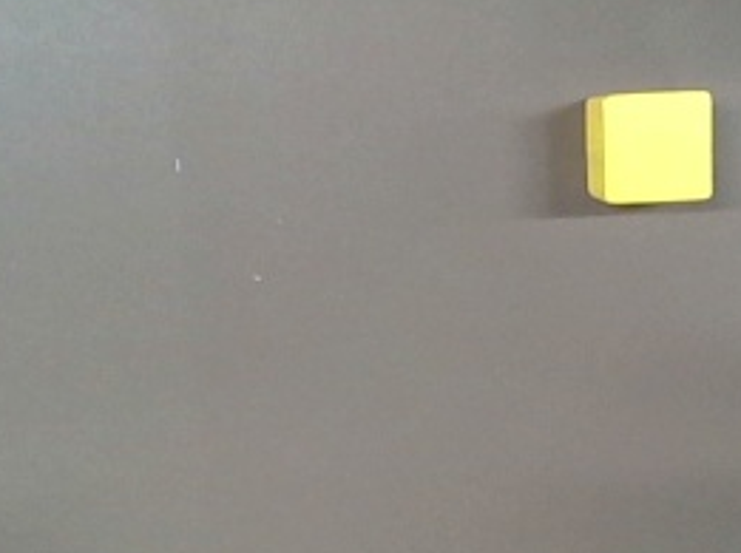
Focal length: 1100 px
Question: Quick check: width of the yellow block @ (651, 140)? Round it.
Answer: roughly 6 cm

